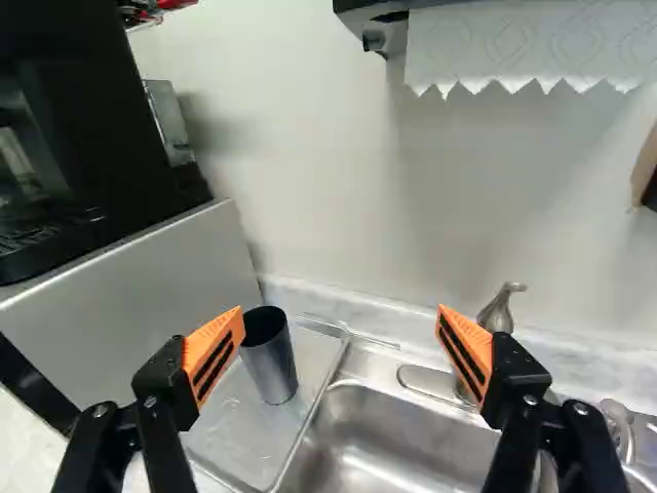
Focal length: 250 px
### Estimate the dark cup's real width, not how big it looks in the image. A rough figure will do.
I'd say 7 centimetres.

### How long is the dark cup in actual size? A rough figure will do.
Probably 18 centimetres.

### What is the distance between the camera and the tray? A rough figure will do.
It's about 41 centimetres away.

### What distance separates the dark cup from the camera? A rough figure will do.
It's about 38 centimetres away.

